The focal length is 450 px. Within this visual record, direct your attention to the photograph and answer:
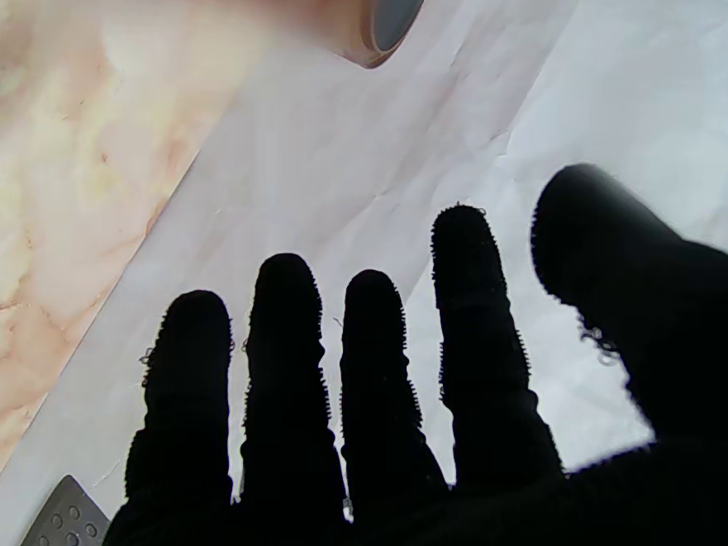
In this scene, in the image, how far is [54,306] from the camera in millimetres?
342

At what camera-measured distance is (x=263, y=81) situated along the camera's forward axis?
0.44m

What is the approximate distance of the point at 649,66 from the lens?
0.39 metres

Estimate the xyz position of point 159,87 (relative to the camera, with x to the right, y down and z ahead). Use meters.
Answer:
(-0.155, -0.142, 0.341)

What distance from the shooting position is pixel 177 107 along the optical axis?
36.9 cm

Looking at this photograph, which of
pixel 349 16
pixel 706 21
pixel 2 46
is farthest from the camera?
pixel 706 21

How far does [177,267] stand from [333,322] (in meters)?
0.15

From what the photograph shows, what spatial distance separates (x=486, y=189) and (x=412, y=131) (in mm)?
84

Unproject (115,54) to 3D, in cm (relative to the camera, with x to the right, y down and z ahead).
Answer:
(-16.2, -14.3, 29.1)

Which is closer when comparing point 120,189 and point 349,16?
point 349,16

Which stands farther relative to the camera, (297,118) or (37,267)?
(297,118)

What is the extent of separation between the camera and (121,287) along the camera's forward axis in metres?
0.40

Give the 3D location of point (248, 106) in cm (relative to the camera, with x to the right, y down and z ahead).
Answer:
(-11.2, -16.1, 43.3)

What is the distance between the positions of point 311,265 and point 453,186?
0.13m

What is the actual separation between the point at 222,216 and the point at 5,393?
0.21 meters

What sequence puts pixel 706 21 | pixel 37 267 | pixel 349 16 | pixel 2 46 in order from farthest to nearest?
1. pixel 706 21
2. pixel 37 267
3. pixel 2 46
4. pixel 349 16

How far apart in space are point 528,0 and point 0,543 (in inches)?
25.26

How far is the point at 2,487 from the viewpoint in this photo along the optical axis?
1.190 feet

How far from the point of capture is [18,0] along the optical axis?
22.4 centimetres

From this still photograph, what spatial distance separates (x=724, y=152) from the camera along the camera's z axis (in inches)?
13.99

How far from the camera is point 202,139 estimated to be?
0.42 metres

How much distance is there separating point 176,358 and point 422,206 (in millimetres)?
293

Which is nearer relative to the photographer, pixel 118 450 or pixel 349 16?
pixel 349 16
